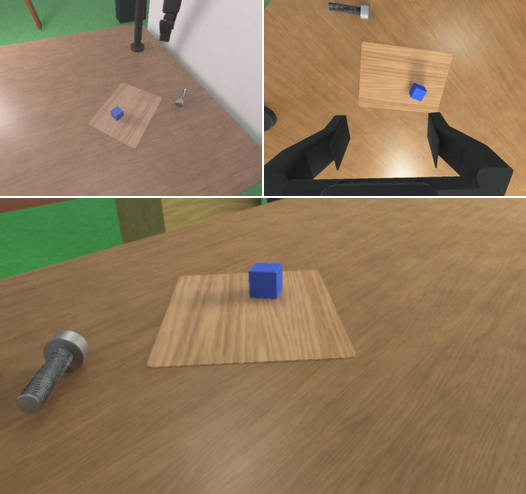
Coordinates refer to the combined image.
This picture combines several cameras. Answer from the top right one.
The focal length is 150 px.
From the hand's current position, the block at (417,92) is to the right.
In camera coordinates, the bolt at (351,9) has a depth of 361 mm.
Relative to my fingers, the bolt at (351,9) is on my left.
Projected onto the approach axis, the distance from the fingertips to the block at (417,92) comes to 292 mm.
